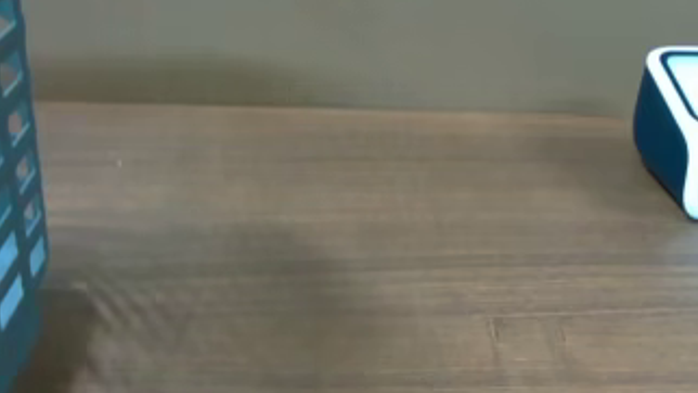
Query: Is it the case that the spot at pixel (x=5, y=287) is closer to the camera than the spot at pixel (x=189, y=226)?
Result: Yes
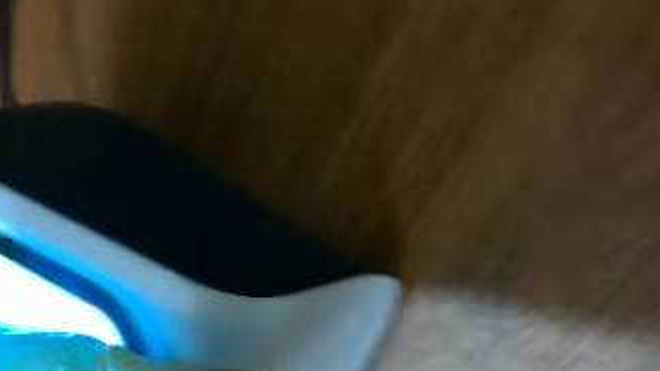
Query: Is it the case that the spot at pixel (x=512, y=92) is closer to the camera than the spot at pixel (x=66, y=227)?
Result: No
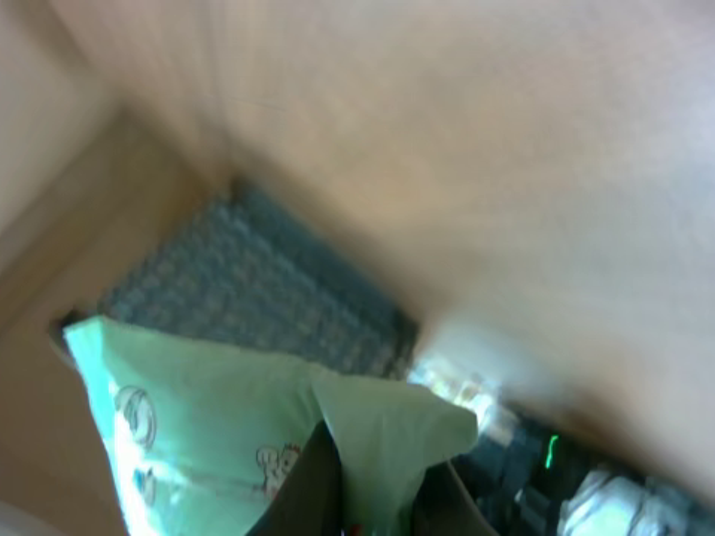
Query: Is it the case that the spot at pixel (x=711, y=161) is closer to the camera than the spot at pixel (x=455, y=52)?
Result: Yes
